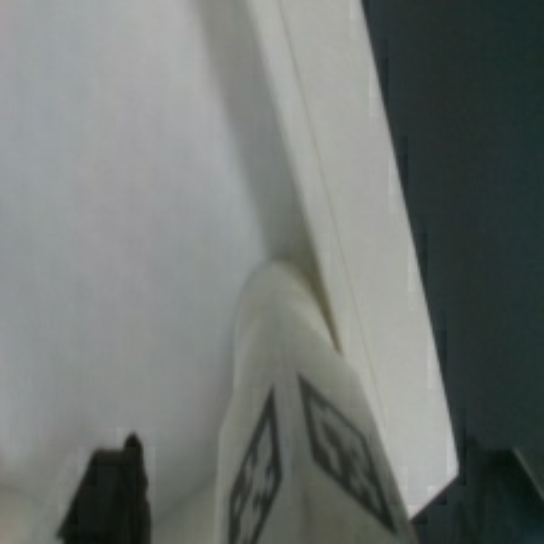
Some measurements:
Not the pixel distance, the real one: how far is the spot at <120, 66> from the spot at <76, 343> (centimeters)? Looks like 5.8 cm.
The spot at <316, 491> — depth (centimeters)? Roughly 6.7 cm from the viewpoint.
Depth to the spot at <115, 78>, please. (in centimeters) About 12.8 cm from the camera.
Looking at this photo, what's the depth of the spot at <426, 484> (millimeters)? Looks like 132 mm.
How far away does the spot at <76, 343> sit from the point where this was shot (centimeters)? It's roughly 14.0 cm from the lens.
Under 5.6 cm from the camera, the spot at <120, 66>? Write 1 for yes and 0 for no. 0
